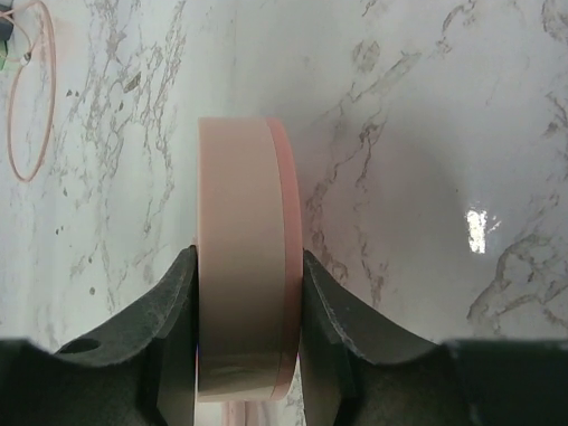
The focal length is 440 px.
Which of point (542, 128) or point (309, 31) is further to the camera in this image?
point (309, 31)

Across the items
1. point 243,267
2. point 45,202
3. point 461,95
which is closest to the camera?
point 243,267

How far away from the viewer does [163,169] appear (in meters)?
0.272

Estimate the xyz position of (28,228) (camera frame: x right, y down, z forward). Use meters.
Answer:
(-0.283, 0.018, 0.466)

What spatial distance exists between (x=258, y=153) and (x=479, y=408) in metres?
0.099

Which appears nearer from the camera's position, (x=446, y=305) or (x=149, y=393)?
(x=149, y=393)

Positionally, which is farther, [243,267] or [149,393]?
[243,267]

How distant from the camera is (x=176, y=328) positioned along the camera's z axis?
0.292 feet

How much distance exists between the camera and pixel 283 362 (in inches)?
4.85

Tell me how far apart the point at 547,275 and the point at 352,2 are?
0.122 meters

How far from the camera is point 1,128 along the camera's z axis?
56.0 centimetres

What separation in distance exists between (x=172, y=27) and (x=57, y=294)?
0.911ft

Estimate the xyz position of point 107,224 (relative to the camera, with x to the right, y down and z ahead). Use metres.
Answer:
(-0.135, 0.009, 0.327)

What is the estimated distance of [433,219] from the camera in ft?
0.499

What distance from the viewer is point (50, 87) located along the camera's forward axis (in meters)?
0.423

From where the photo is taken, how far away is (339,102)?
0.588ft

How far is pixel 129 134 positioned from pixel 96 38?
4.20 inches

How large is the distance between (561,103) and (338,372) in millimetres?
104

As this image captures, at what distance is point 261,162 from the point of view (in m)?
0.125

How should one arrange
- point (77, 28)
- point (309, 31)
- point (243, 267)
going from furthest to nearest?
point (77, 28) → point (309, 31) → point (243, 267)

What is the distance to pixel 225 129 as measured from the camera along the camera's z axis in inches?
5.30

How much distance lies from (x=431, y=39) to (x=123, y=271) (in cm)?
25.0

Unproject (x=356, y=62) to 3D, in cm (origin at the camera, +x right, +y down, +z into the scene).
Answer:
(2.8, -6.0, 17.3)
